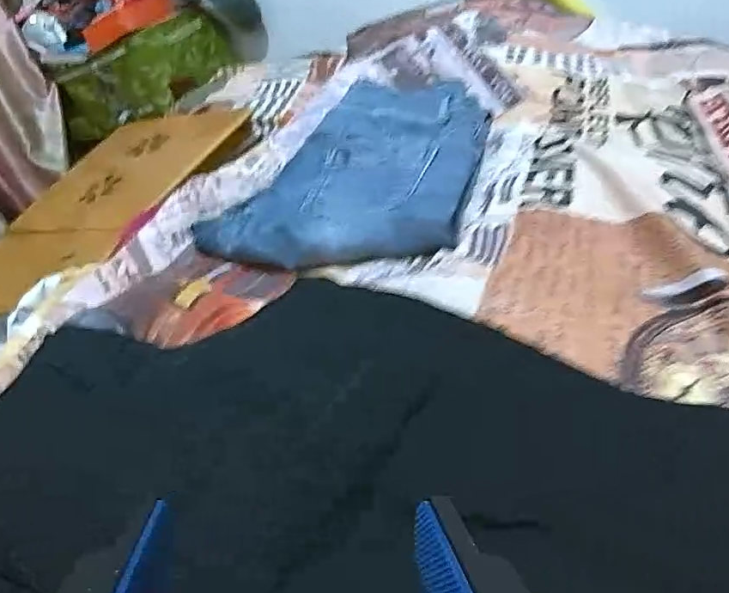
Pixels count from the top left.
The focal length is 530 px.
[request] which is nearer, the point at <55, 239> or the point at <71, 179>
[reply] The point at <55, 239>.
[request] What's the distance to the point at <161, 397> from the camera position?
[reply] 0.270 meters.
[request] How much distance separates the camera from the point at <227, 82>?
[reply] 1.093 meters.
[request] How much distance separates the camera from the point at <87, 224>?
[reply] 0.684 meters.
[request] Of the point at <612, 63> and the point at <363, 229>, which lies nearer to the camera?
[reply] The point at <363, 229>.
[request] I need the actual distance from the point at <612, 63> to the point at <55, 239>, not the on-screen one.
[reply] 0.799 meters.
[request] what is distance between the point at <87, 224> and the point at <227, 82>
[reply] 0.561 meters.
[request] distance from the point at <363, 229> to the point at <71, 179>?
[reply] 0.677 meters.
